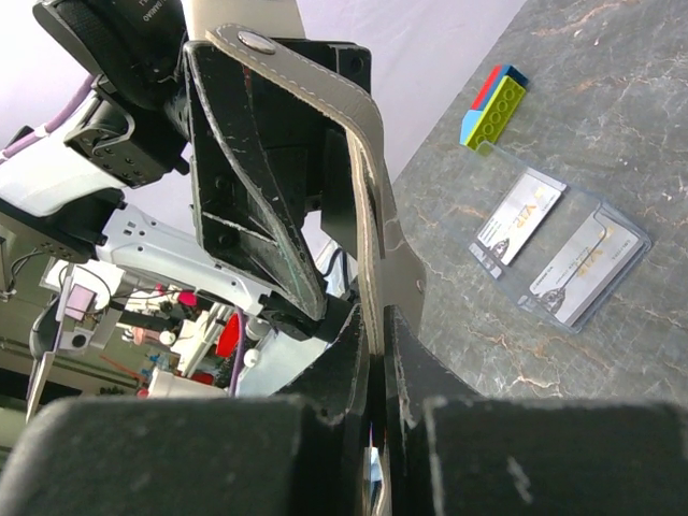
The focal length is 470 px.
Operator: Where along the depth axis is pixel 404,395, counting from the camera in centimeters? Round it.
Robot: Roughly 8 centimeters
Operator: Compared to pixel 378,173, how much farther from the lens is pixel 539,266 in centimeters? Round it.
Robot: Roughly 28 centimeters
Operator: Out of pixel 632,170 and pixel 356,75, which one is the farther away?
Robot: Pixel 632,170
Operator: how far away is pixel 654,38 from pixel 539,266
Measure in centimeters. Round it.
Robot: Roughly 24 centimeters
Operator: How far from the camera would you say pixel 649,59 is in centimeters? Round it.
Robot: Roughly 39 centimeters
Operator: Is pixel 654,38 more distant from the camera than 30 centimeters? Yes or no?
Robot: Yes
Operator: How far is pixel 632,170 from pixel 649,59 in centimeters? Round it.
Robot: Roughly 12 centimeters
